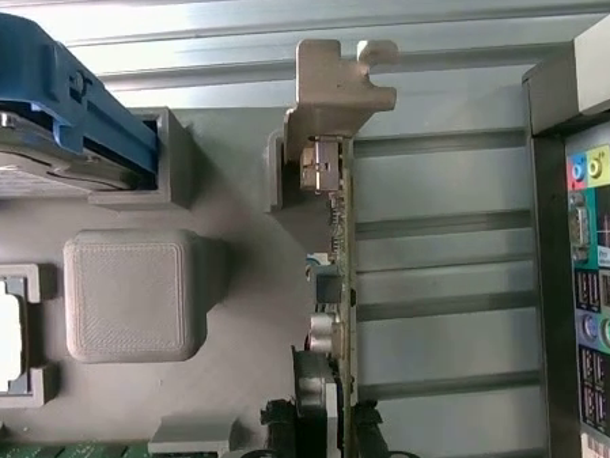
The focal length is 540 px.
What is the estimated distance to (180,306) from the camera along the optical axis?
112mm

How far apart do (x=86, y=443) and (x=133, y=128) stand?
0.506 ft

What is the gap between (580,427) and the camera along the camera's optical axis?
24.5cm

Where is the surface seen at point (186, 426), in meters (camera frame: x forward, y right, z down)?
(0.245, -0.056, 0.093)

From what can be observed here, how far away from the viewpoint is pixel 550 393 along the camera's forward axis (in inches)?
9.68

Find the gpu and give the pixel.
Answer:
(341, 265)

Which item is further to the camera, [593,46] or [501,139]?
[501,139]

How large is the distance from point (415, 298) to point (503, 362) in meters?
0.054

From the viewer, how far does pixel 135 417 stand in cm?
24.9

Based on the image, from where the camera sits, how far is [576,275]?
243 mm

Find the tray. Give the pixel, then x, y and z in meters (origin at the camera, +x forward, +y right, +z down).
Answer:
[227,336], at (0.252, -0.037, 0.051)

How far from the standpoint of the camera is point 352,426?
142mm

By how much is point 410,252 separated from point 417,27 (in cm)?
10.8

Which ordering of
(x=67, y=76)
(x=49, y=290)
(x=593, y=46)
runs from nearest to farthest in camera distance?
(x=67, y=76), (x=593, y=46), (x=49, y=290)

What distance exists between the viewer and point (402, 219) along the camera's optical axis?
0.857ft

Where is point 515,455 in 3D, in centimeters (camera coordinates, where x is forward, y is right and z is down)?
(26.0, 10.4, 11.2)

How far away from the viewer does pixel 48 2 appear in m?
0.259

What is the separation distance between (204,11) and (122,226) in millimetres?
110
